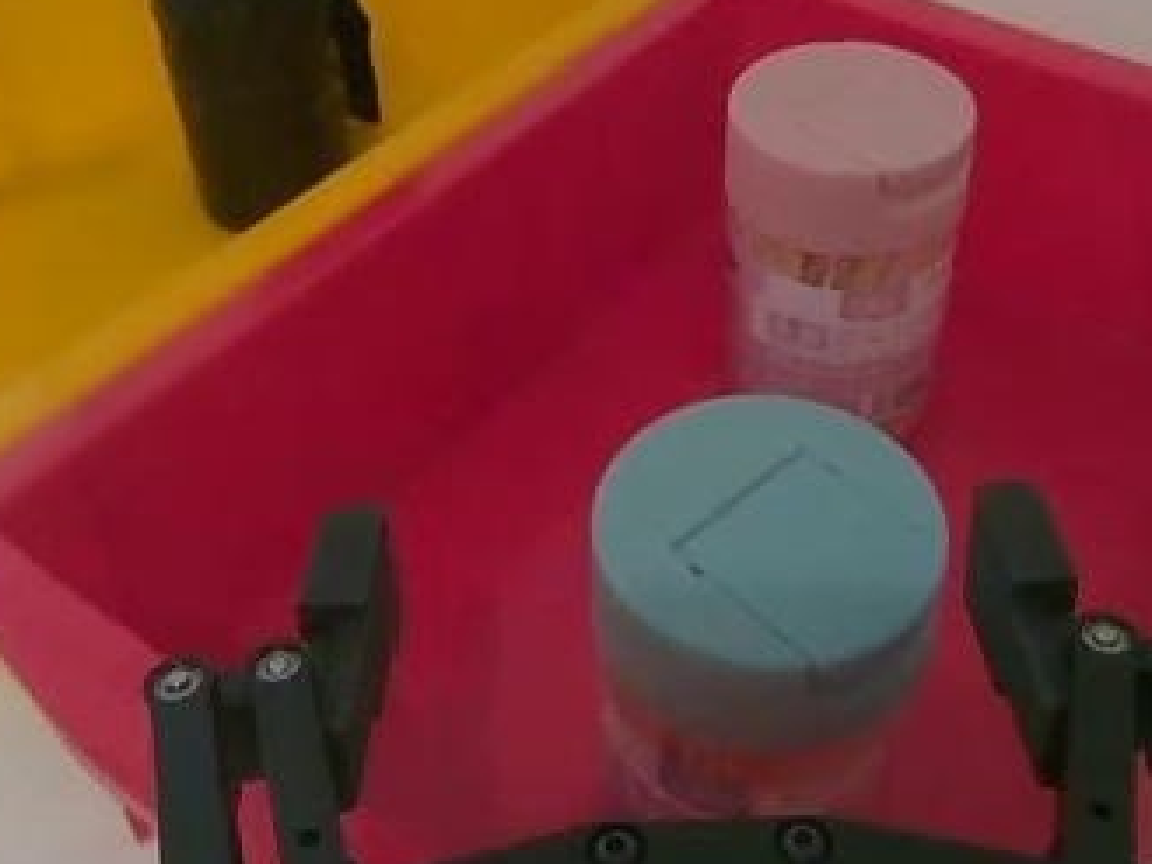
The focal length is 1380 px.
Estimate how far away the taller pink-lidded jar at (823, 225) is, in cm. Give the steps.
Physical size ≈ 4.4 cm
Edge pixels: (731, 210), (952, 247)
Size in pixels = √((952 − 731)² + (247 − 210)²) = 224 px
Distance from the camera = focal length × physical size / size in pixels = 1380 × 4.4 / 224 = 27.1 cm
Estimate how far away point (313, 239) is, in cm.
26.4
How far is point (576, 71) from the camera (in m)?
0.313
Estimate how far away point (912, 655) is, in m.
0.181
